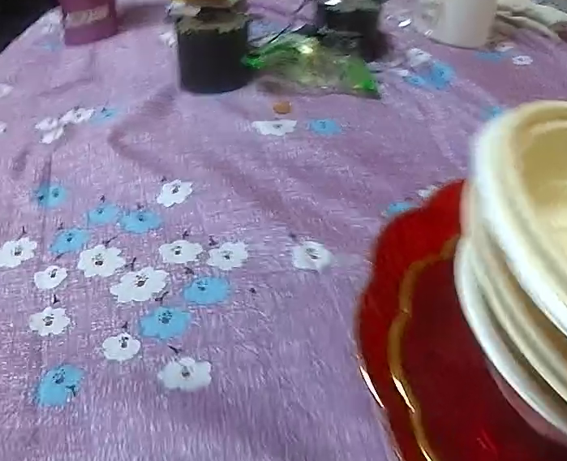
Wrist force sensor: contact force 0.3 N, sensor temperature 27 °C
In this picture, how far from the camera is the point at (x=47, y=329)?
~21.3cm
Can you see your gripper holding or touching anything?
No, I can't see my gripper in this view, or anything held in it.
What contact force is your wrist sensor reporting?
0.3 N
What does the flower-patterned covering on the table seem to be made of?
It seems to be made of fabric.
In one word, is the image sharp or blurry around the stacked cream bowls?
Blurry
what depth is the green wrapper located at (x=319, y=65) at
~39.4cm
